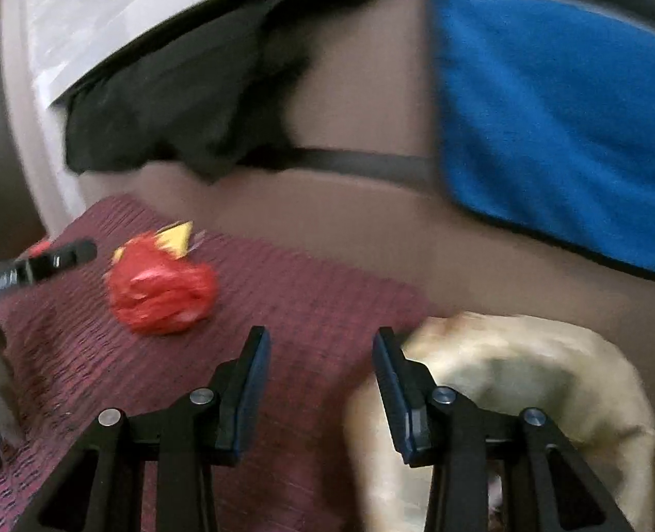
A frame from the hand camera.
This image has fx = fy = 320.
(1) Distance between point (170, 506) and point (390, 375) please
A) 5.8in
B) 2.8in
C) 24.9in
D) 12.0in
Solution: B)
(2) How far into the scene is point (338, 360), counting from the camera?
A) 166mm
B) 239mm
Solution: B)
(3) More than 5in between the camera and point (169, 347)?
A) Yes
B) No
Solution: A)
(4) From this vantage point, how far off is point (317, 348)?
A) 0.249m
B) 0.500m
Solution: A)
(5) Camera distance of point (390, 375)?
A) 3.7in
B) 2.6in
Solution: A)
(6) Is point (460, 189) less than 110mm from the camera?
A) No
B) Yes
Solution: A)
